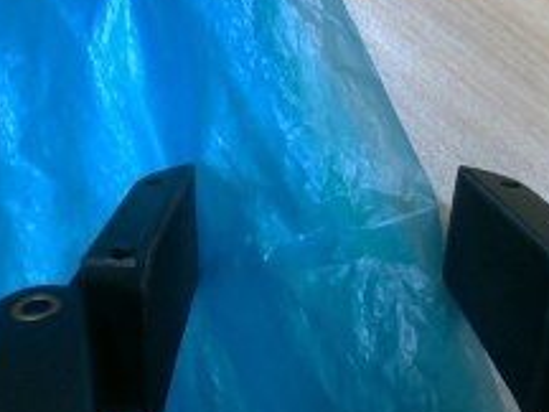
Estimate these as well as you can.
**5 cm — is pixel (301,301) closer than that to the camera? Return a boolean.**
False

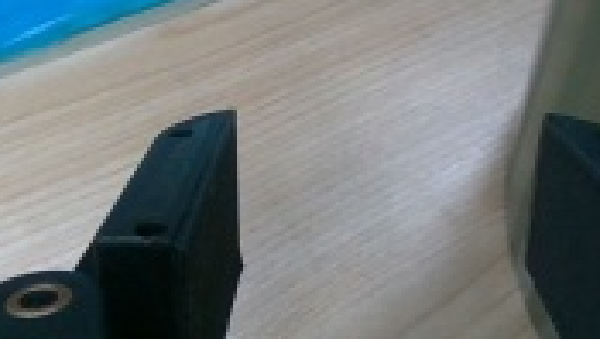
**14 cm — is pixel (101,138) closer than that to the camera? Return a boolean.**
False

